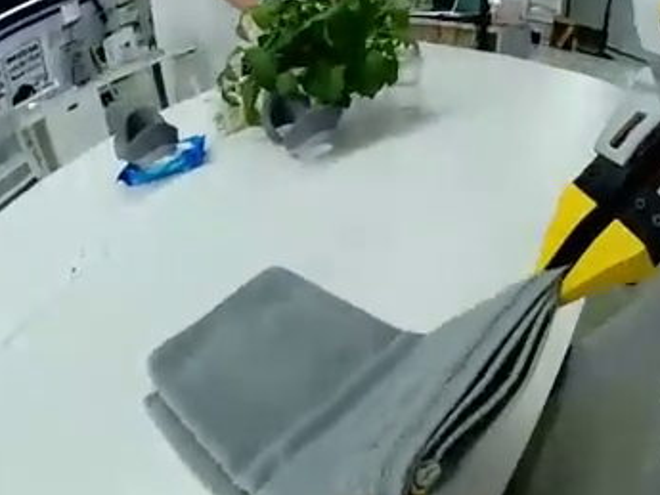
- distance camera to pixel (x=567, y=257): 17 cm
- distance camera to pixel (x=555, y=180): 56 cm
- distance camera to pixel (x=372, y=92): 71 cm
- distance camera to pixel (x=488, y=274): 40 cm
